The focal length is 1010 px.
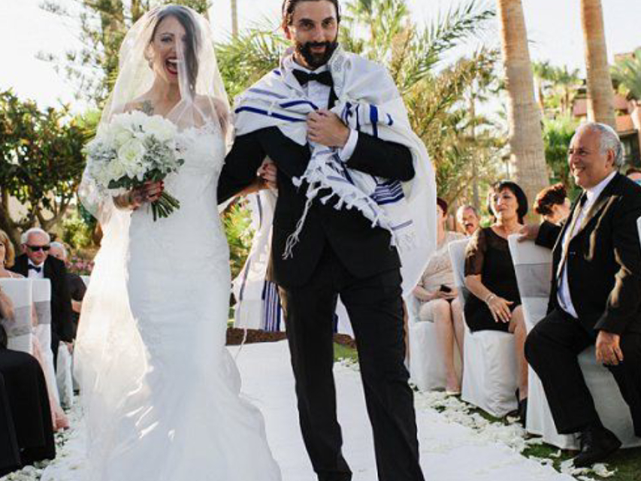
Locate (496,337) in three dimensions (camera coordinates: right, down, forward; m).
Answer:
(1.24, 0.69, 7.14)

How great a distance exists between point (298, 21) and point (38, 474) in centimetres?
325

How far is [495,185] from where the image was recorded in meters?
7.64

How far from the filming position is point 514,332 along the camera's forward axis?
23.3ft

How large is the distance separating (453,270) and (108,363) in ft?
12.8

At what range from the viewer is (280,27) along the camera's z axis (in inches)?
169

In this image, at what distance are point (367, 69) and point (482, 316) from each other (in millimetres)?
3595

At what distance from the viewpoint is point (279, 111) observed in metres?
4.14

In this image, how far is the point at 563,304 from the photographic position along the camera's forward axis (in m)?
5.64

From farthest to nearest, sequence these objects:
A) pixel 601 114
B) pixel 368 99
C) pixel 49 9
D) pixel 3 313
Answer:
pixel 49 9 > pixel 601 114 > pixel 3 313 > pixel 368 99

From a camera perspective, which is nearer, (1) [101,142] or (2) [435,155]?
(1) [101,142]

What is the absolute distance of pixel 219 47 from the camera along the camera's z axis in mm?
13566

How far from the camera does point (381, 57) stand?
1409 cm

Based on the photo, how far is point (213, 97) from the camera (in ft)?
15.2

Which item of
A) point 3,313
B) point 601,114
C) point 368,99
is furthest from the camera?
point 601,114

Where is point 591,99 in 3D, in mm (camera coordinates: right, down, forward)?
(3507, -1821, 13092)

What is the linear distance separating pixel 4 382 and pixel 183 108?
6.39 feet

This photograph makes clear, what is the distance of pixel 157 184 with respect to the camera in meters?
4.26

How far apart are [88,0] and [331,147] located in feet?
54.1

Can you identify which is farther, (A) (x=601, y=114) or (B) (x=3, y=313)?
(A) (x=601, y=114)

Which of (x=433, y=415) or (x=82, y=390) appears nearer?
(x=82, y=390)

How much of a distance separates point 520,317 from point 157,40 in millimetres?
3532

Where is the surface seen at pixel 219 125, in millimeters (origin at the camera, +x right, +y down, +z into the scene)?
(-456, -518, 4540)
